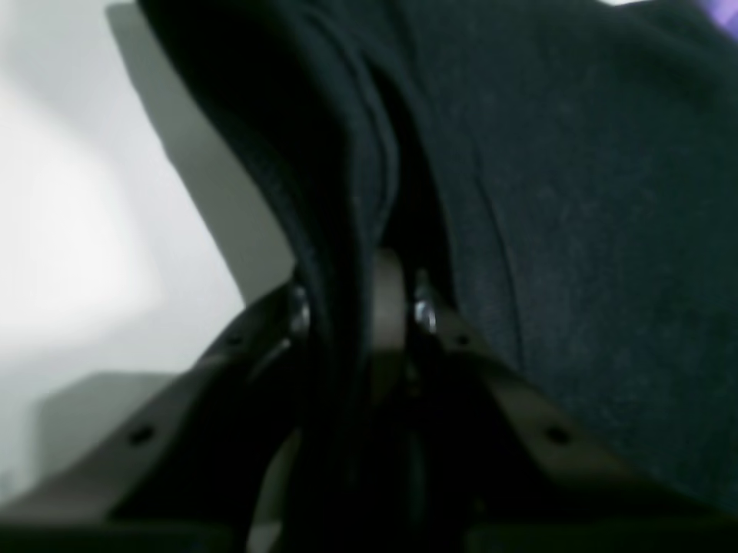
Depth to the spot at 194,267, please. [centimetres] 12.5 cm
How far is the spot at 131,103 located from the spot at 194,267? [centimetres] 5.0 cm
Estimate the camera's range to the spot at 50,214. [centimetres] 11.1 cm
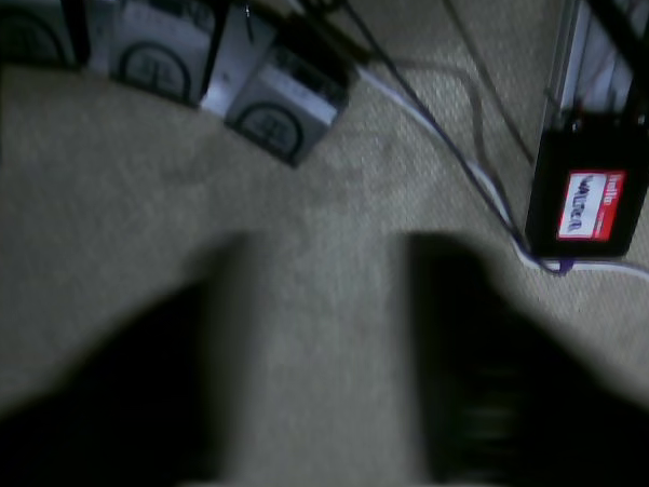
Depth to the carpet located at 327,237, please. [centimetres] 69.9 cm
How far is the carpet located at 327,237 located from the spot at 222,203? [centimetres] 12.8 cm
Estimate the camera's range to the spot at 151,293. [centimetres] 77.5 cm
